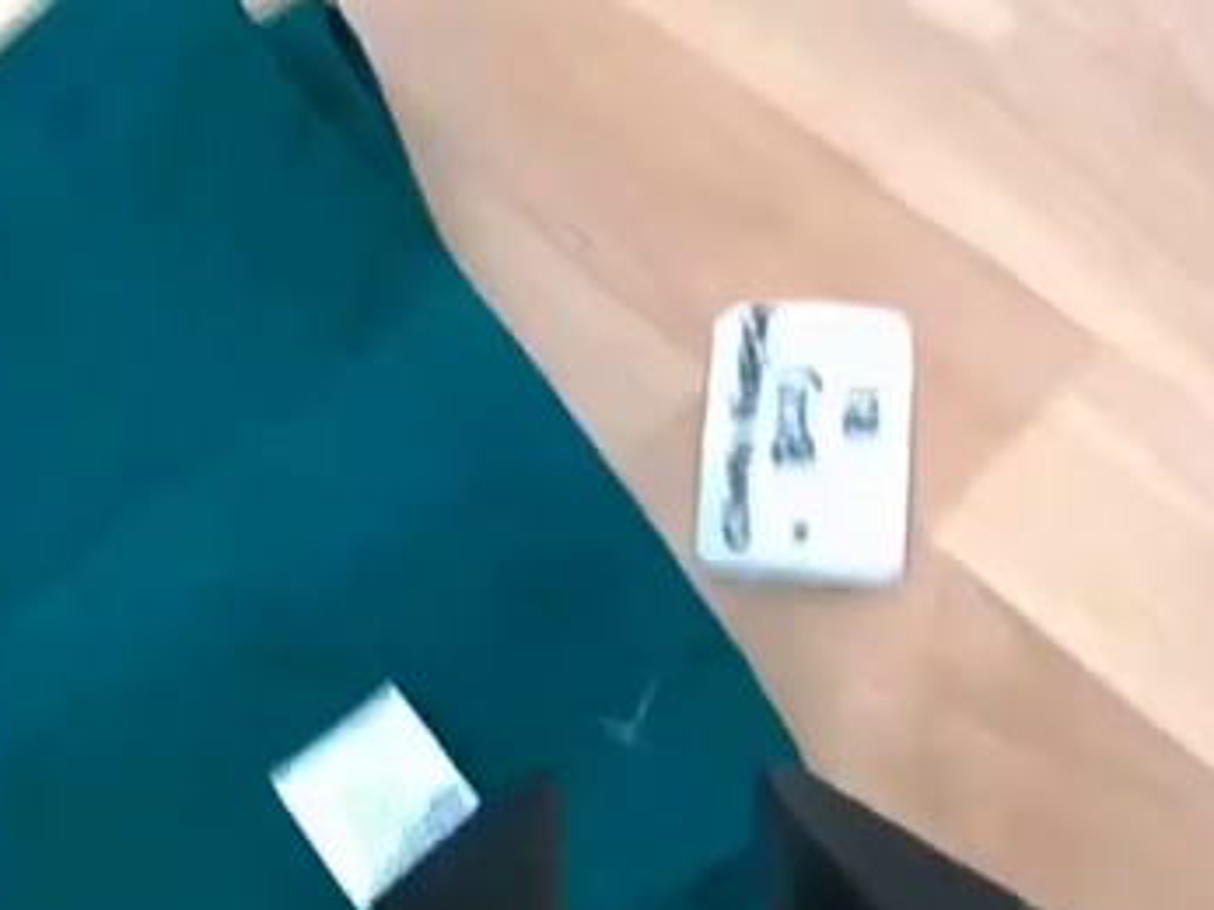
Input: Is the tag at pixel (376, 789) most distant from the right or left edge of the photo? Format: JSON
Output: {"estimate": "right"}
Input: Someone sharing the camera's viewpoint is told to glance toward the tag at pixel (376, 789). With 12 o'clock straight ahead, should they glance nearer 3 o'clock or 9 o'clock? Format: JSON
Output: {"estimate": "9 o'clock"}
